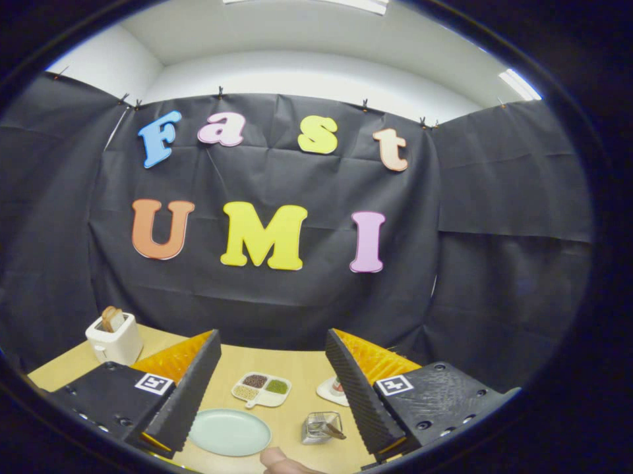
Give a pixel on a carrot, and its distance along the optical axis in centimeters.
I can't find the carrot in this picture.
Point to the small divided dish.
(261, 389)
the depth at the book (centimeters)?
No book in view, so I can't say.
